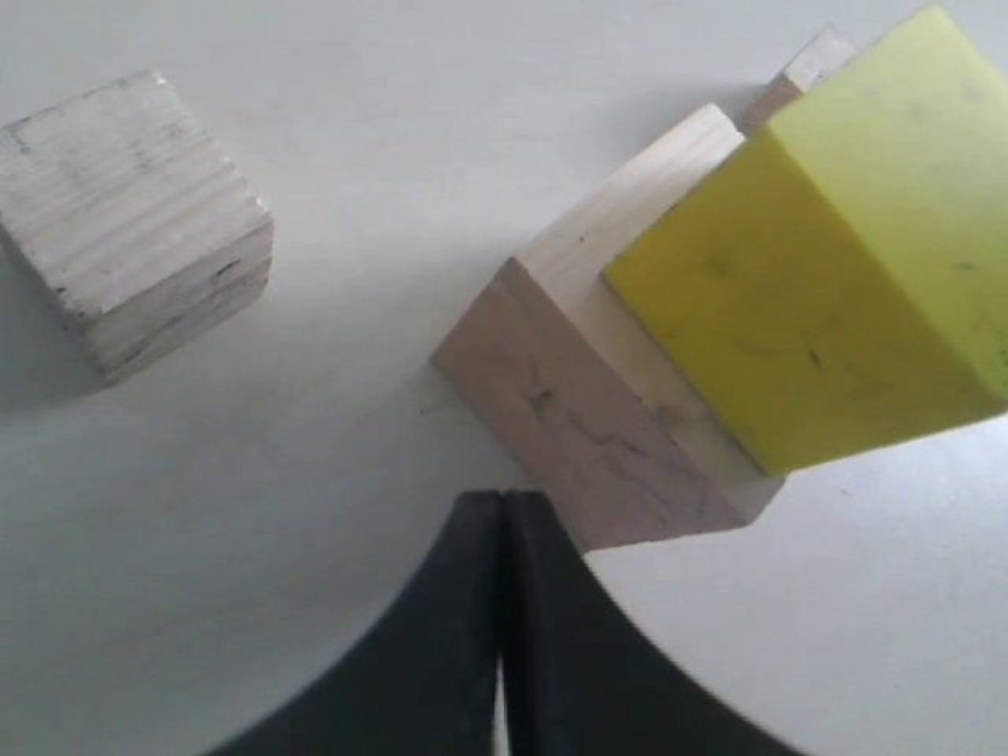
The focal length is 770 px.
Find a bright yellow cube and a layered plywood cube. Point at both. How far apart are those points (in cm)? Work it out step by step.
Bright yellow cube: pixel (824, 284), depth ≈ 13.1 cm
Layered plywood cube: pixel (137, 227), depth ≈ 17.8 cm
Offset in the image plane ≈ 13.8 cm
Depth offset = 17.8 - 13.1 = 4.7 cm
Straight-line distance = √(offset in the image plane² + depth offset²) = √(13.8² + 4.7²) = 14.6 cm
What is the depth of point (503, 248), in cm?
26.5
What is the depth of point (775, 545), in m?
0.263
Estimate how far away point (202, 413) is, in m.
0.217
